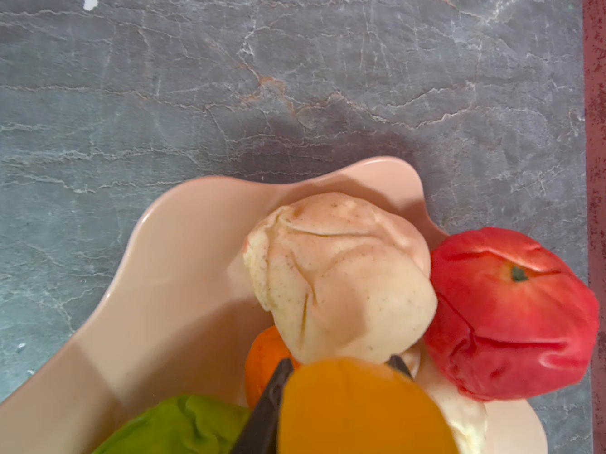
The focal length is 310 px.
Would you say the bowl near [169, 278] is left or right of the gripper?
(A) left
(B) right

A

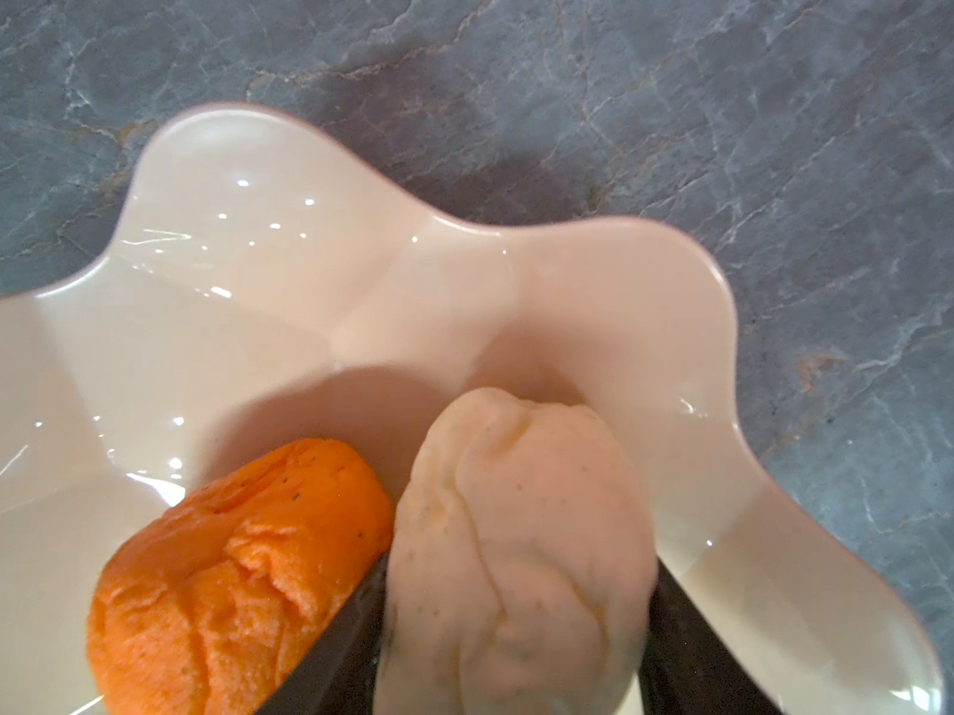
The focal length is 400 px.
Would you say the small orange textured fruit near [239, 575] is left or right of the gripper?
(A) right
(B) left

B

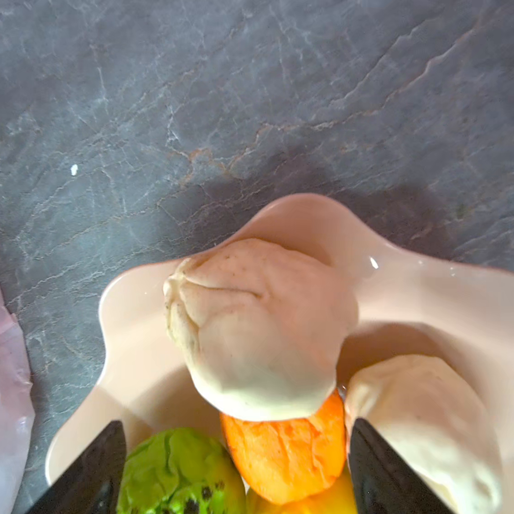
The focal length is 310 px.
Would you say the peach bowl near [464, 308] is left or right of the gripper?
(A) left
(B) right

B

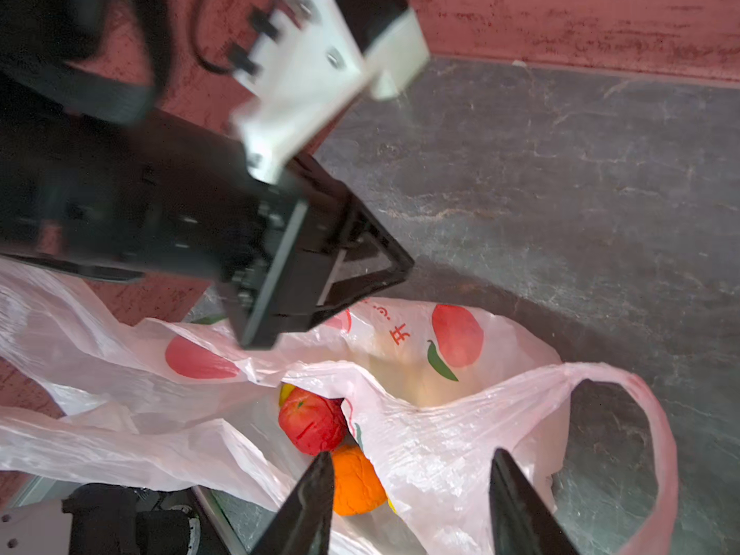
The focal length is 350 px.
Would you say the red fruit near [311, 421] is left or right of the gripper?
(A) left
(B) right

A

